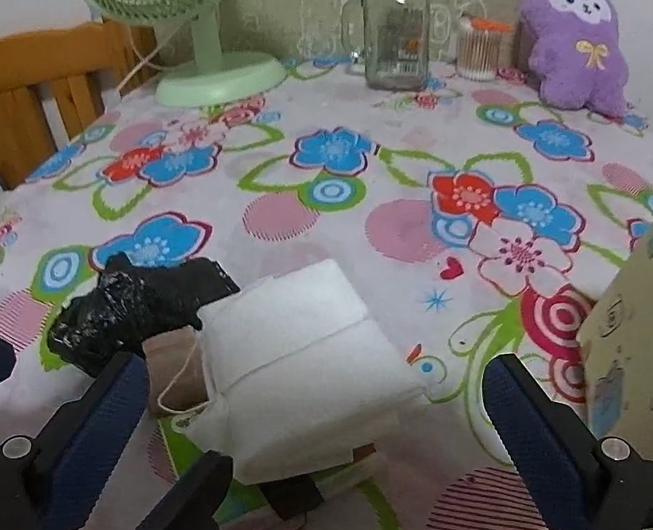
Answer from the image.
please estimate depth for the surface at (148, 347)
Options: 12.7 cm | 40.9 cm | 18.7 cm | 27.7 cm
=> 18.7 cm
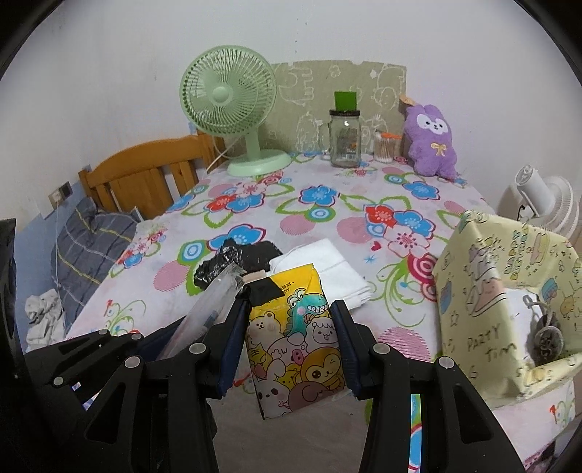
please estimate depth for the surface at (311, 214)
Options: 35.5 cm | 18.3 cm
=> 35.5 cm
